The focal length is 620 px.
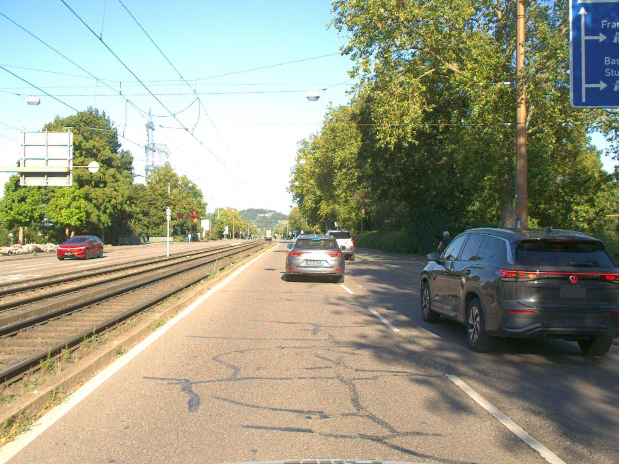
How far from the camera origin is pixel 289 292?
16255 millimetres

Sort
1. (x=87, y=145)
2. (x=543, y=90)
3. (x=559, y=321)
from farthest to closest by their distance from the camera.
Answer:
(x=87, y=145) → (x=543, y=90) → (x=559, y=321)

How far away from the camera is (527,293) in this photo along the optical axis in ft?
23.5

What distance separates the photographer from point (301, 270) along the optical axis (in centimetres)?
1798

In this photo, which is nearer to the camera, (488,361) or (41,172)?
(488,361)

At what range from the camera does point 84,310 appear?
1388cm

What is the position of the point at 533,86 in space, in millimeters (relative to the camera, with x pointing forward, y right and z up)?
(27052, 9653, 5979)

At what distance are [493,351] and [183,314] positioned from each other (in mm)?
5984

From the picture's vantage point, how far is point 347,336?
962cm

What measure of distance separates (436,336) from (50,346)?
6.04 m

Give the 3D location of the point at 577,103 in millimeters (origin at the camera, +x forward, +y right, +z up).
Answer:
(15691, 6707, 3067)

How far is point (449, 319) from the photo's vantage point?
1034cm

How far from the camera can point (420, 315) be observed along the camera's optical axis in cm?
1216

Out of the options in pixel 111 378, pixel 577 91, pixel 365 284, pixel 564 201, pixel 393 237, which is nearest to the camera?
pixel 111 378

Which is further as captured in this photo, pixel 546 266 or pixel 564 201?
pixel 564 201

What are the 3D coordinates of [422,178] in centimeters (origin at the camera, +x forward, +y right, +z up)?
(3998, 722, 328)

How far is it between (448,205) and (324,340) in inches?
1093

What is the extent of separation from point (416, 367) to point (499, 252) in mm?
1964

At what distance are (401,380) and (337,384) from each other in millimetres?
707

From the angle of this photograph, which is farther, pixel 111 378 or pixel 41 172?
pixel 41 172

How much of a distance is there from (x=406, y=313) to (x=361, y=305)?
1.40 metres

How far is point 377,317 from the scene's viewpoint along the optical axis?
38.4ft

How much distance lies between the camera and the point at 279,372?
6979mm
